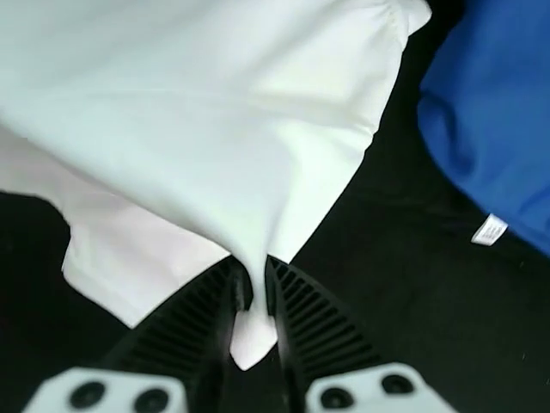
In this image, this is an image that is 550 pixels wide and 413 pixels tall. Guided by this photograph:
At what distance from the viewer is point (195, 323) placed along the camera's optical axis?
0.098 meters

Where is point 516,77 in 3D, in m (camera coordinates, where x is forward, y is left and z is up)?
(0.180, -0.113, 0.057)

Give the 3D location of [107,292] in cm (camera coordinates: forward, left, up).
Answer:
(23.0, 9.5, -5.4)

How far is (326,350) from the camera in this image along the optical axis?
0.292 feet

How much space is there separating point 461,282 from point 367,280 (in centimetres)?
6.3

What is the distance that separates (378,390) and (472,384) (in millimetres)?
254

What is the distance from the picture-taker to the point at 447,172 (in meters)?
0.203

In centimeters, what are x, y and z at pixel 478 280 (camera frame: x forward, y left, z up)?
(26.1, -13.8, -5.3)

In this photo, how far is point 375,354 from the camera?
87 millimetres

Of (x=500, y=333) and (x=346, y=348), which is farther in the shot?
(x=500, y=333)

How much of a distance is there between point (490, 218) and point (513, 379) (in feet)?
0.424

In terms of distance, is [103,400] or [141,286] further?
[141,286]

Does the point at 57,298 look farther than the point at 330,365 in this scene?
Yes

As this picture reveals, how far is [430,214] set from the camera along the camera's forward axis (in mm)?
250

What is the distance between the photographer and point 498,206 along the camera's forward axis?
8.19 inches

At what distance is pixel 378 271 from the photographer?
257 millimetres

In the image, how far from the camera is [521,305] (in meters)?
0.266

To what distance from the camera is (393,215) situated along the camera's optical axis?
0.250 meters

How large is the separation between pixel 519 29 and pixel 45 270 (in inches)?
11.48

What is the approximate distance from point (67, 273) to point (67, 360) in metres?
0.066

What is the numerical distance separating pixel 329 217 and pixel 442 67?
0.105 m
